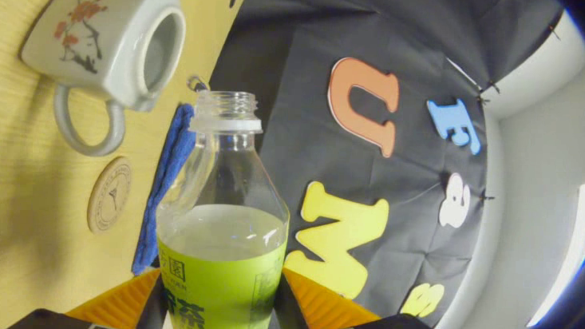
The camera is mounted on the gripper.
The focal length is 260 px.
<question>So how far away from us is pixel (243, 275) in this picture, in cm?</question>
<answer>9.5 cm</answer>
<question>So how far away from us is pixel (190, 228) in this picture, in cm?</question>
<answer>9.1 cm</answer>
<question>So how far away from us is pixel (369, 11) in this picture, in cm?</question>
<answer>89.1 cm</answer>
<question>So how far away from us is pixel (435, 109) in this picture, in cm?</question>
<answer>99.5 cm</answer>
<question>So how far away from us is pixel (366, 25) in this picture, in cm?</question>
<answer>88.8 cm</answer>
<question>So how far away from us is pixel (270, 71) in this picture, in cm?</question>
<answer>71.5 cm</answer>
